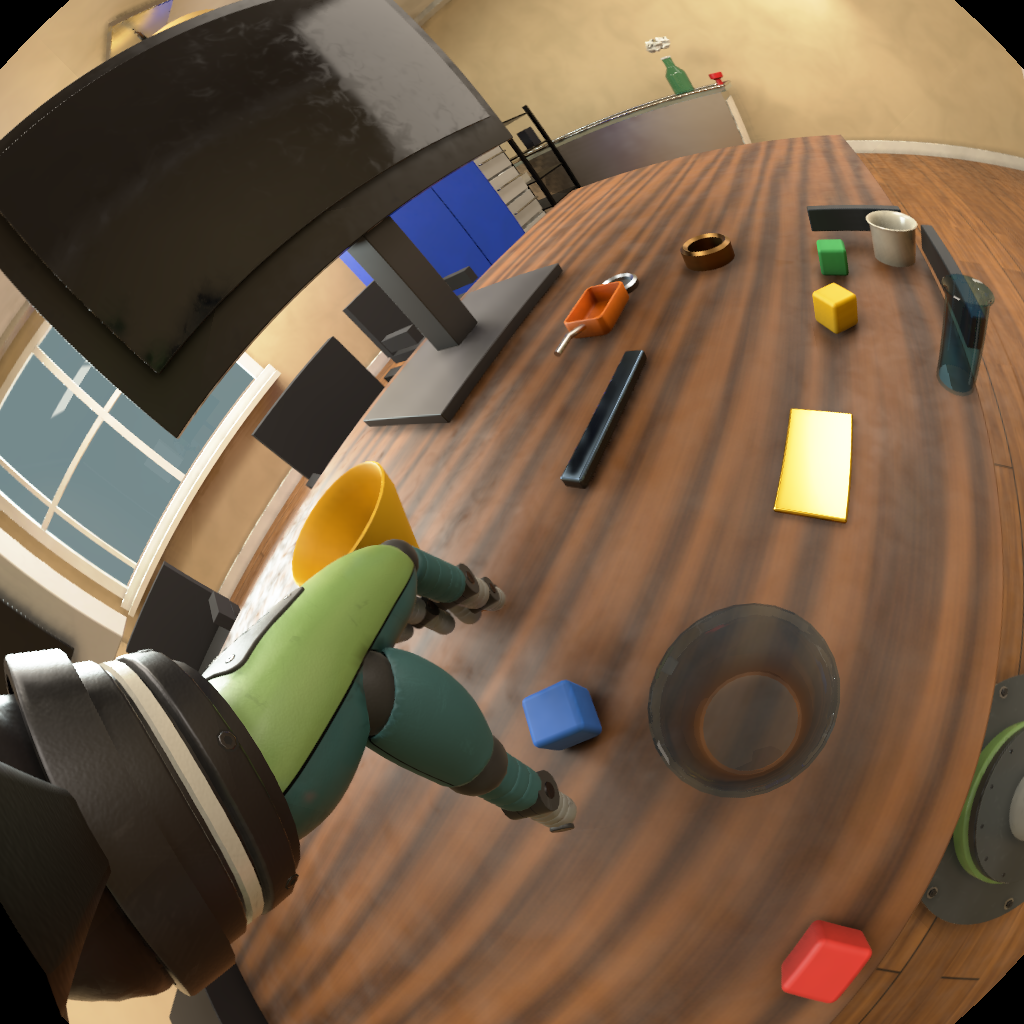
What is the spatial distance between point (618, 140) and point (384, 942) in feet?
13.755

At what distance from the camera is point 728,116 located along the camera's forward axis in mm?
1691

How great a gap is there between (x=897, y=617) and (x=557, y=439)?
308mm

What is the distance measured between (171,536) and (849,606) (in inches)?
137.70

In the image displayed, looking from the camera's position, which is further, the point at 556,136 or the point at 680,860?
the point at 556,136

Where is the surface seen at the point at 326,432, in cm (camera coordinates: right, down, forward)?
(-67.0, -28.7, 135.1)

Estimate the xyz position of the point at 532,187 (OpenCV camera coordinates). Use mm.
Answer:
(204, -3224, 3156)

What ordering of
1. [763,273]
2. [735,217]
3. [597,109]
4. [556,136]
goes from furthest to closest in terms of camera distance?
[556,136]
[597,109]
[735,217]
[763,273]

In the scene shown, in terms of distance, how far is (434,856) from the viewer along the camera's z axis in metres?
0.206

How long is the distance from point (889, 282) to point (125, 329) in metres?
0.769

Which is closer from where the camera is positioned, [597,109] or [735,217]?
[735,217]

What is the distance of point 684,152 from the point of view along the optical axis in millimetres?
2174

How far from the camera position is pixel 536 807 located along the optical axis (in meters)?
0.116

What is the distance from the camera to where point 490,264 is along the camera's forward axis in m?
2.285

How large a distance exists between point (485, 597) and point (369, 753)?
0.216 m

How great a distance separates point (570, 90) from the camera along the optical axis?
95.77 inches

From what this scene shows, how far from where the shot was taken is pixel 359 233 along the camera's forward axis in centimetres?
42.6

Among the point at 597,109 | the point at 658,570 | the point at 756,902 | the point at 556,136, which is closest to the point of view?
the point at 756,902

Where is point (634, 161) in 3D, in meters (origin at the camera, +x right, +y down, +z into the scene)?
(1.047, -2.997, 2.467)

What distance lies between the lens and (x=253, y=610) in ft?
1.875

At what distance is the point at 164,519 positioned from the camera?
2.362 metres

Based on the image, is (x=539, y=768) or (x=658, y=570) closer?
(x=539, y=768)

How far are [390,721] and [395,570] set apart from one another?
0.048 metres
